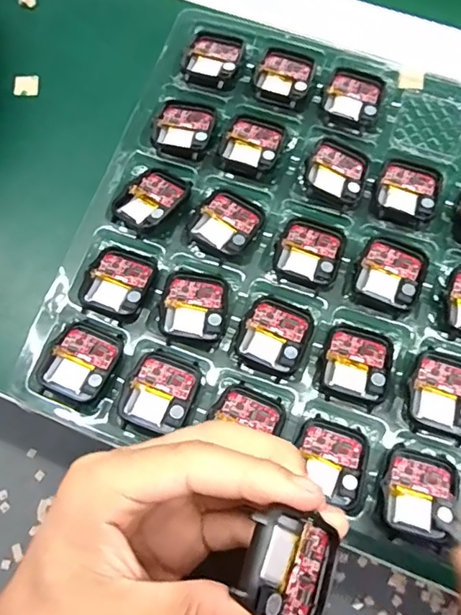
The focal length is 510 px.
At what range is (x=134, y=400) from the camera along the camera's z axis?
278 mm

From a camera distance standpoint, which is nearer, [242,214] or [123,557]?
[123,557]

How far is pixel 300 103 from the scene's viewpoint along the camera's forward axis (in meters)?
0.330

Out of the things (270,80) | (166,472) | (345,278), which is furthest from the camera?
(270,80)

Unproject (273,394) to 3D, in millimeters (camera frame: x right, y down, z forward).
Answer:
(24, 49, 289)

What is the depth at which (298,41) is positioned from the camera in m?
0.343

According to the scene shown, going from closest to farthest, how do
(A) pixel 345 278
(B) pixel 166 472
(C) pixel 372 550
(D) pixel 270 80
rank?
1. (B) pixel 166 472
2. (C) pixel 372 550
3. (A) pixel 345 278
4. (D) pixel 270 80

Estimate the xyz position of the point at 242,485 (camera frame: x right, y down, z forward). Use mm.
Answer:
(4, 60, 170)

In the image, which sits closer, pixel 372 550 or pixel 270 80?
pixel 372 550

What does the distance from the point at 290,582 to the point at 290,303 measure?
0.533 feet

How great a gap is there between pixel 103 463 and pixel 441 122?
0.295 m

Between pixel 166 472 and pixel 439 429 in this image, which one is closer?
pixel 166 472

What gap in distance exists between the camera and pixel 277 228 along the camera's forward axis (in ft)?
1.035

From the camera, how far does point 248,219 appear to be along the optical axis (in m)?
0.312

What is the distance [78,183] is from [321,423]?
0.227m

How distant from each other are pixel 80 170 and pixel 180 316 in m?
0.138

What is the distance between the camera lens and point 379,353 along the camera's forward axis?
28.6 cm

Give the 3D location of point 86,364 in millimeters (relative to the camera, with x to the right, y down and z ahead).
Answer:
(-81, 32, 285)

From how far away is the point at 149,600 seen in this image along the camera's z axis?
0.168 metres

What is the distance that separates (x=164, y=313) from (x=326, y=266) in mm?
97

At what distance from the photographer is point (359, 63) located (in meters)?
0.339

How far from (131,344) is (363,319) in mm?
135

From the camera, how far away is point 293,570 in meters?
0.173
